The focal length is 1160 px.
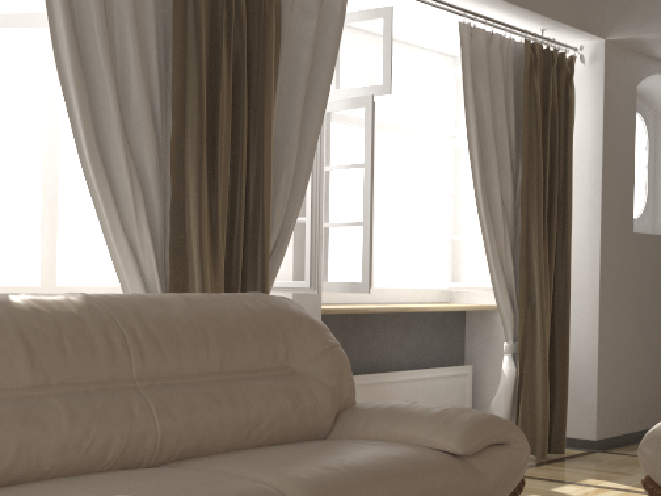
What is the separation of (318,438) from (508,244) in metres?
2.64

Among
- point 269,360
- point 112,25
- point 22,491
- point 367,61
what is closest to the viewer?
point 22,491

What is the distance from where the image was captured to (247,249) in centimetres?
447

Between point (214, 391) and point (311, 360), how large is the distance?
46cm

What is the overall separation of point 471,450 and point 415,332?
3.29m

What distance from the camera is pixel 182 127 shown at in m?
4.22

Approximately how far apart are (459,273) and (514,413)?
1225mm

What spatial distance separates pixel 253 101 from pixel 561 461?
273 centimetres

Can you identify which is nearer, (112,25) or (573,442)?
(112,25)

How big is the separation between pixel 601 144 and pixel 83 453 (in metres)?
4.27

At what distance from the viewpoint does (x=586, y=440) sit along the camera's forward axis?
642cm

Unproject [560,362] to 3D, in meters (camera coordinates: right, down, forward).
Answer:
(1.25, 0.62, 6.22)

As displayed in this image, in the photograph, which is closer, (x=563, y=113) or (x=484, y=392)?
(x=563, y=113)

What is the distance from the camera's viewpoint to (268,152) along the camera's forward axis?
449 cm

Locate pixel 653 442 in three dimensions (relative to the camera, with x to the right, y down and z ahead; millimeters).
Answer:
(993, 598, 3489)

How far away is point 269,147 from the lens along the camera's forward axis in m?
4.50

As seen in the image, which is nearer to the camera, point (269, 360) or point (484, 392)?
point (269, 360)

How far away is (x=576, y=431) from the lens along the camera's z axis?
21.2ft

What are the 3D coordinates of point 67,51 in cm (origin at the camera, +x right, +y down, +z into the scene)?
(-85, -64, 391)

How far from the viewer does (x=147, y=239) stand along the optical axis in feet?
13.6

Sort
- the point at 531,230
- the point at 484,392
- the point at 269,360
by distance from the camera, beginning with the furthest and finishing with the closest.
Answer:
the point at 484,392, the point at 531,230, the point at 269,360

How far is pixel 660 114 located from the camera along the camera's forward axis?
7.50 metres

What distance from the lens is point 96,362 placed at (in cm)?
305
